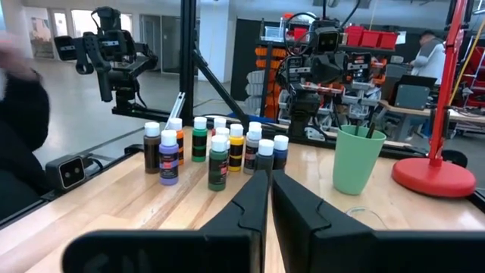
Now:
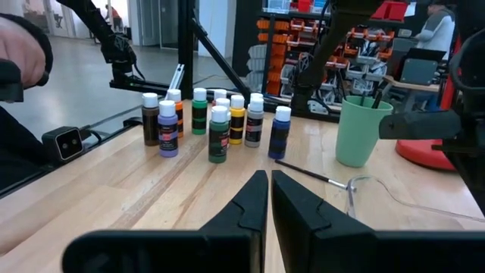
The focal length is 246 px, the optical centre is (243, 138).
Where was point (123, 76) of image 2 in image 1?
[125, 104]
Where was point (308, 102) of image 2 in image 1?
[305, 129]
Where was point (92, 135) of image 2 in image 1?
[94, 163]
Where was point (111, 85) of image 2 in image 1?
[114, 111]
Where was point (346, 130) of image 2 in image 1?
[342, 159]
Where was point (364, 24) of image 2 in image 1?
[358, 52]
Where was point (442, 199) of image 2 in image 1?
[439, 227]
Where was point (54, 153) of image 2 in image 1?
[57, 182]
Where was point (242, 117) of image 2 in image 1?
[241, 146]
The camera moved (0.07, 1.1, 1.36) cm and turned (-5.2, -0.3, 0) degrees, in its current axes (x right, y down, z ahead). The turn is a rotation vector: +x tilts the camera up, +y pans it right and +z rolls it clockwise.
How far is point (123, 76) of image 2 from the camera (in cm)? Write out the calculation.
In image 1: (125, 104)
Lens distortion: small
Without the rotation = (125, 104) rotated by (5.2, 0.3, 0) degrees = (125, 81)
Disparity in y = 81 - 76 = 5 px, too small to triangulate
Estimated depth ≈ 81.7 cm
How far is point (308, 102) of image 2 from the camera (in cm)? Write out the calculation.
In image 1: (305, 129)
Lens distortion: small
Without the rotation = (305, 129) rotated by (5.2, 0.3, 0) degrees = (307, 106)
Disparity in y = 106 - 102 = 4 px, too small to triangulate
Estimated depth ≈ 72.2 cm
